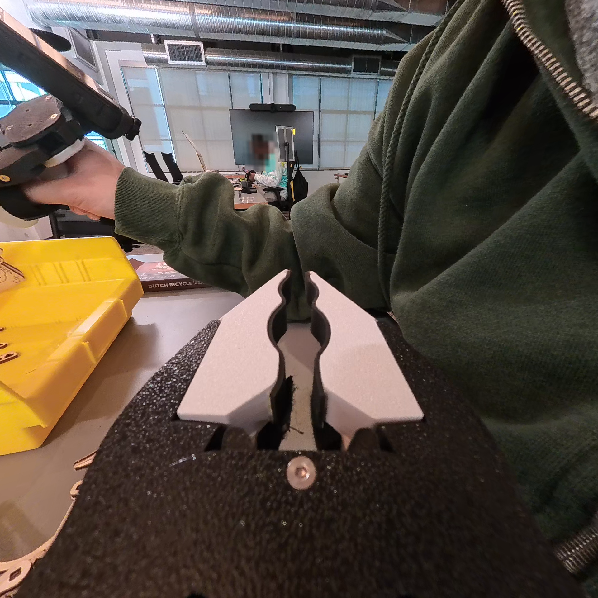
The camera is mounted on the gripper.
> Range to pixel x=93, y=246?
~29.6 centimeters
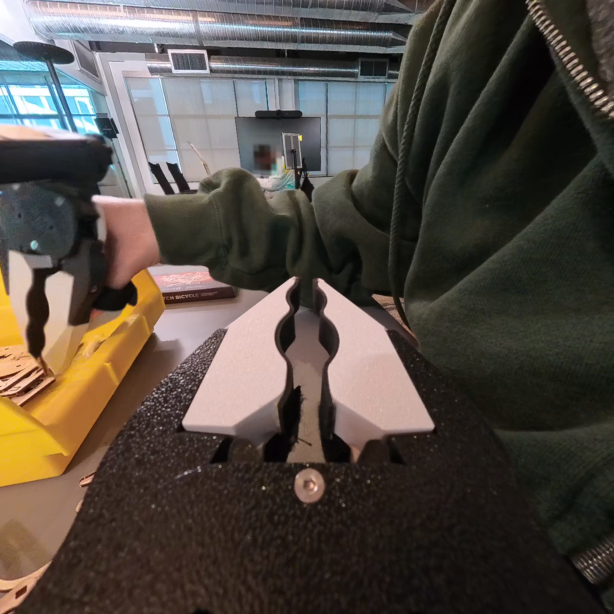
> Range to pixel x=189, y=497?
~4.8 centimeters
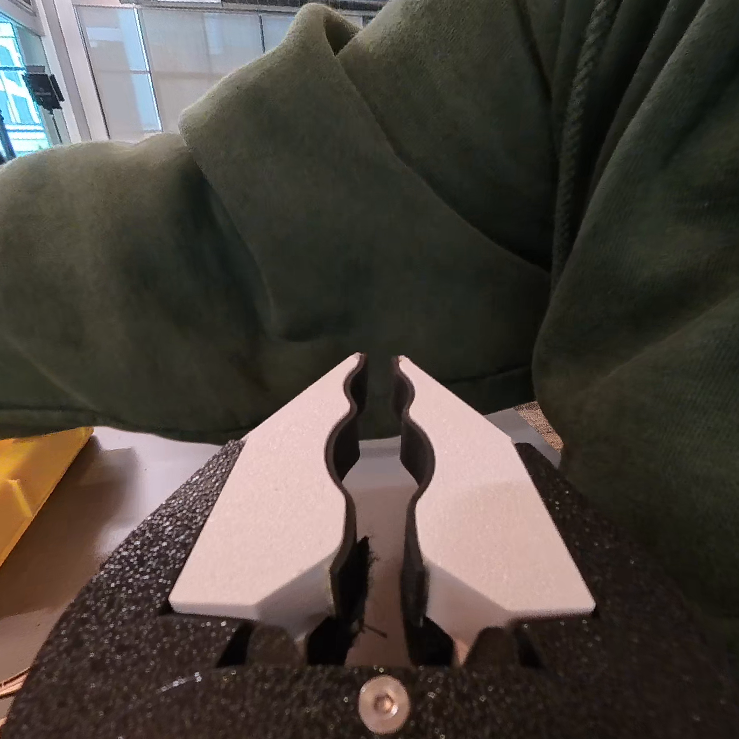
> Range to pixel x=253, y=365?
~18.2 centimeters
